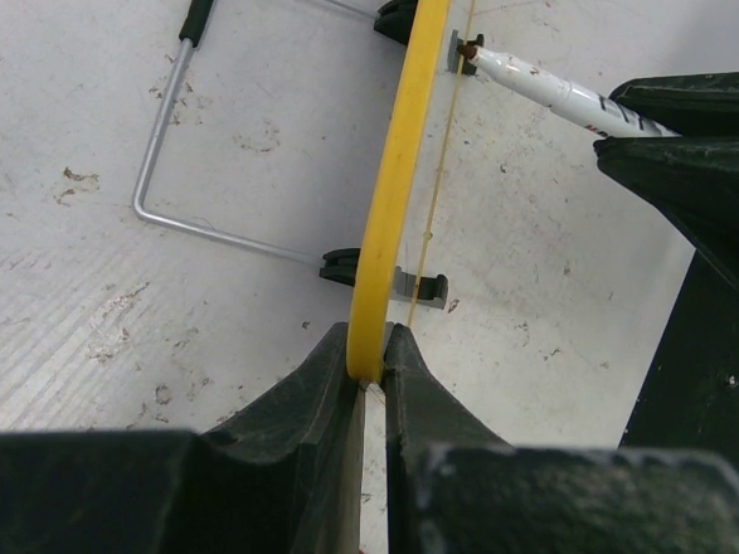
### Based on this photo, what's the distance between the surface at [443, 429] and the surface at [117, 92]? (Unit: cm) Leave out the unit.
25.6

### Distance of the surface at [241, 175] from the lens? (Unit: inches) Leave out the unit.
11.2

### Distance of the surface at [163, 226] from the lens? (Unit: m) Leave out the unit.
0.265

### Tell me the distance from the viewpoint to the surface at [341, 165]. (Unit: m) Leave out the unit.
0.309

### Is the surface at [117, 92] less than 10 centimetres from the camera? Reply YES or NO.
NO

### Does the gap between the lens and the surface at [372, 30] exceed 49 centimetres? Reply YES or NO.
NO

